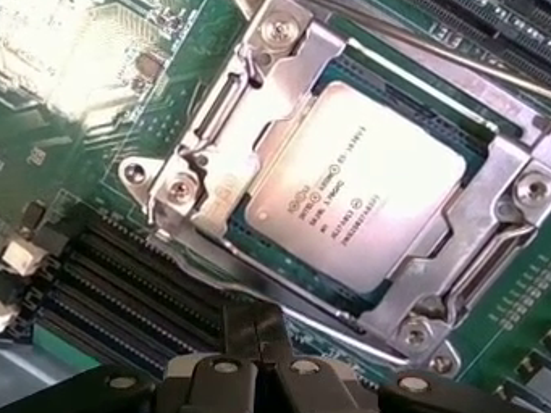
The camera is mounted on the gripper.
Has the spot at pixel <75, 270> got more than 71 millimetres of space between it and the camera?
yes
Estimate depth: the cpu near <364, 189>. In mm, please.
roughly 152 millimetres
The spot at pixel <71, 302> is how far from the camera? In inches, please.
roughly 7 inches
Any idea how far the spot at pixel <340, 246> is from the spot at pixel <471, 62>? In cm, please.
roughly 5 centimetres
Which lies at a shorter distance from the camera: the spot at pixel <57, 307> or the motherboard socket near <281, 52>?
the motherboard socket near <281, 52>
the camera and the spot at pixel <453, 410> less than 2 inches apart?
no
